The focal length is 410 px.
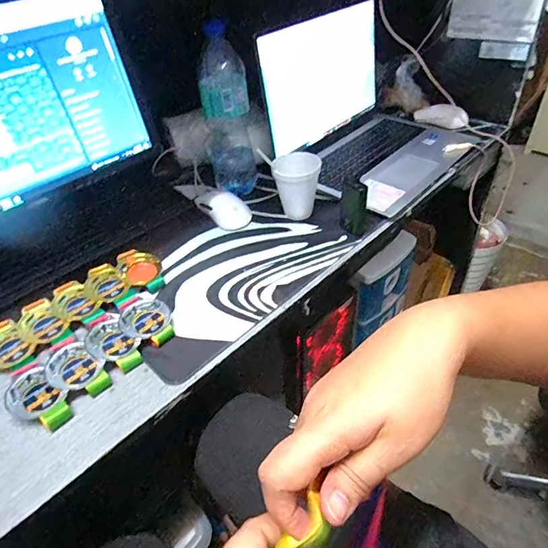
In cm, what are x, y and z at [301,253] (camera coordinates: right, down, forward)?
(4.3, -3.1, 63.1)

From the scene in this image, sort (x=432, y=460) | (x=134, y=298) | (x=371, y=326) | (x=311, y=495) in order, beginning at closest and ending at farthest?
(x=311, y=495) → (x=134, y=298) → (x=371, y=326) → (x=432, y=460)

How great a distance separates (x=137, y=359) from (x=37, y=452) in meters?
0.13

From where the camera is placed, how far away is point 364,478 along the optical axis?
211mm

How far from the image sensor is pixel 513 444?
1052 millimetres

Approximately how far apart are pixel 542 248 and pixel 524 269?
0.450 feet

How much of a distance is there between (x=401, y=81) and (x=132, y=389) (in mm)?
866

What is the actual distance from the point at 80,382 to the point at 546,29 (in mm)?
2394

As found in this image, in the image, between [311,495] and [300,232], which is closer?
[311,495]

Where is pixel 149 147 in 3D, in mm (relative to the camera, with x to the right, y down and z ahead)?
(-215, -217, 710)

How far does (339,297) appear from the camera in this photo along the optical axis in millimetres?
788

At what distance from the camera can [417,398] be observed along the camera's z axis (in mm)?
211

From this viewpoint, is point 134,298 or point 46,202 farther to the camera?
point 46,202

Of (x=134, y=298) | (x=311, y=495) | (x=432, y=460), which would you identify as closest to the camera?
(x=311, y=495)

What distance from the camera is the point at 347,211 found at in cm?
66.9

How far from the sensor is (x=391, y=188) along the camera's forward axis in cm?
72.4

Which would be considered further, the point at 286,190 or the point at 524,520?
the point at 524,520

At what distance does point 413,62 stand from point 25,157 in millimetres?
781

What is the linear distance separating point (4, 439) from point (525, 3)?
1.07 metres

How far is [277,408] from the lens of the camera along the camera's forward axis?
23.57 inches

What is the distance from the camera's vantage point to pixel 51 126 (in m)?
0.60

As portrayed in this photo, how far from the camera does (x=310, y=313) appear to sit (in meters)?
0.75

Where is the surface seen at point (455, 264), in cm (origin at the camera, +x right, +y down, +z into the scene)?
(51.3, -2.8, 116.5)
